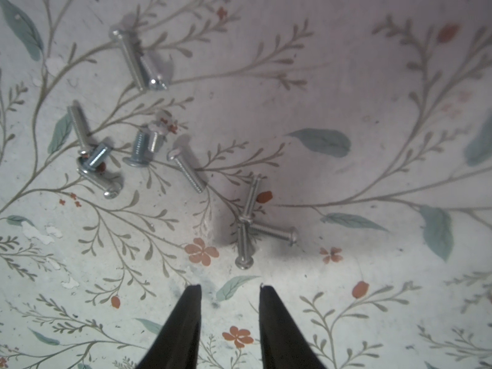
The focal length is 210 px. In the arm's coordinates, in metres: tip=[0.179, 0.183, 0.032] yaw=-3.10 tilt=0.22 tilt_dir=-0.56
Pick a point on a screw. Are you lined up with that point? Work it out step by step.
Screw: at (175, 155)
Spot straight below the gripper: (238, 261)
Gap right in the picture ≈ -0.030 m
Gap up in the picture ≈ 0.058 m
Picture right, in the arm's axes = (cos(yaw), sin(yaw)) = (cos(-3.10), sin(-3.10)) = (-0.999, -0.042)
Picture up, in the arm's axes = (-sin(yaw), cos(yaw)) = (0.042, -0.999)
Move = gap right * picture right + gap up * picture up = -0.030 * (-0.999, -0.042) + 0.058 * (0.042, -0.999) = (0.032, -0.057) m
New position = tip + move = (0.179, 0.183) + (0.032, -0.057) = (0.211, 0.126) m
Distance to move = sqrt(0.032^2 + (-0.057)^2) = 0.065 m
Lined up (within 0.02 m)? 0.065 >= 0.02, so no
